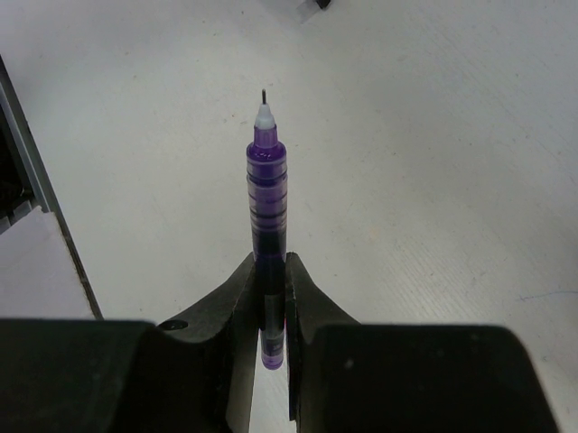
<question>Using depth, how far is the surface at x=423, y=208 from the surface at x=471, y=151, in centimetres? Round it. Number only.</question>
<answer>6</answer>
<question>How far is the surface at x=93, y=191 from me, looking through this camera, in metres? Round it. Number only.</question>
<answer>0.35</answer>
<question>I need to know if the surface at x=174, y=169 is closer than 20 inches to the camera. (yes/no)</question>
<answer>yes</answer>
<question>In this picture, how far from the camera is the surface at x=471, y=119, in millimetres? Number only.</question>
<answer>282</answer>
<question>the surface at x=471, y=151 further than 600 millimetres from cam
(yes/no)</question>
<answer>no</answer>
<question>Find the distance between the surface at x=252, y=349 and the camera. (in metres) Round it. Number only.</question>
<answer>0.11</answer>
